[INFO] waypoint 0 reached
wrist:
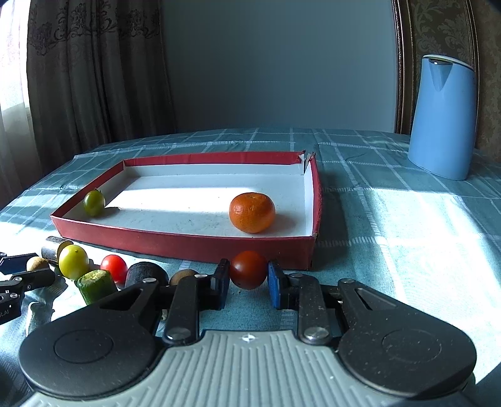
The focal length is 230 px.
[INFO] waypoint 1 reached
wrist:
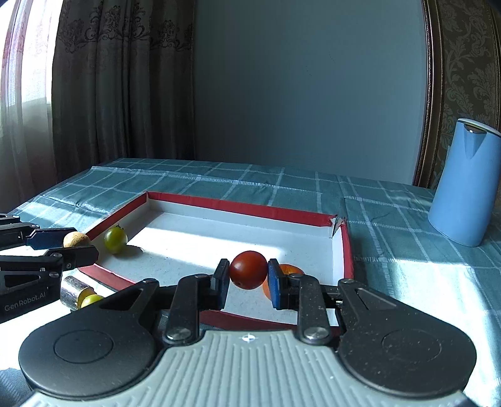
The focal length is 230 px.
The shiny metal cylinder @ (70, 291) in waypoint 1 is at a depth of 17 cm.
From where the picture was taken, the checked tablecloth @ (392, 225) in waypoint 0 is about 22 cm away.
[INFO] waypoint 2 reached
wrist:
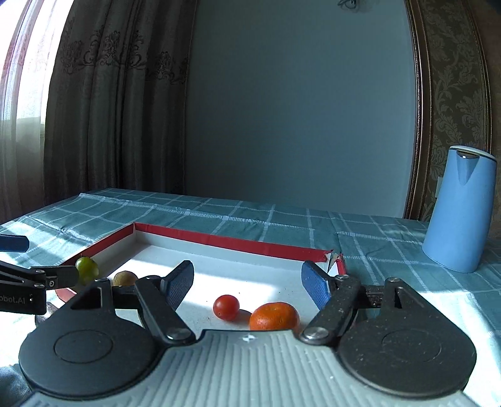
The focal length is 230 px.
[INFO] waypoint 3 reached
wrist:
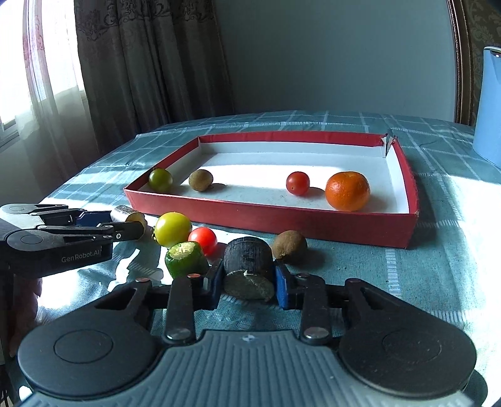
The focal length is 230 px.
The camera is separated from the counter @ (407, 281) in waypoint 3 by 14 cm.
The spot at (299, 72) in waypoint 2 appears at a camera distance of 98 cm.
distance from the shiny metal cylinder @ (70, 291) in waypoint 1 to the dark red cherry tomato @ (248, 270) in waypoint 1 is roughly 19 cm
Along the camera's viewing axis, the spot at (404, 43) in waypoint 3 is 63 cm out.
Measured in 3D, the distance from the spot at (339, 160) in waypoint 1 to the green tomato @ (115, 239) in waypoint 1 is 101 cm.
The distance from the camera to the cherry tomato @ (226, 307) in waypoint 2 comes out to 21 cm.
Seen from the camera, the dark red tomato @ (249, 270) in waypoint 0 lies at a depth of 13 cm.
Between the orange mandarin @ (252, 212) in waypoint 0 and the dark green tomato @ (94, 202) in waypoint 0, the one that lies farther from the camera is the dark green tomato.
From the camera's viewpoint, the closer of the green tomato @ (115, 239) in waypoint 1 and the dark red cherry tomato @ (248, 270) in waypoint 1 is the dark red cherry tomato.
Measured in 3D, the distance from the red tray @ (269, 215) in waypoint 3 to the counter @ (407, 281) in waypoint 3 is 12 cm.
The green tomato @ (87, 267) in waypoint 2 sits 23 cm from the camera.
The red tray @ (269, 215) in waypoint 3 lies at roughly 19 cm from the camera.
